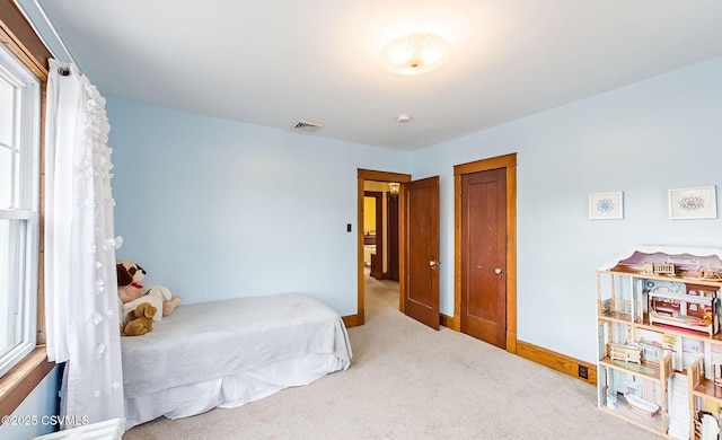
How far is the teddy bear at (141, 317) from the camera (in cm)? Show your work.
Endpoints: (122, 323), (153, 323)
Physical size ≈ 22.7 cm
Size in the image = 153 - 122 = 31 px
Focal length ≈ 300 px
Depth = focal length × physical size / size in the image = 300 × 22.7 / 31 = 219.7 cm
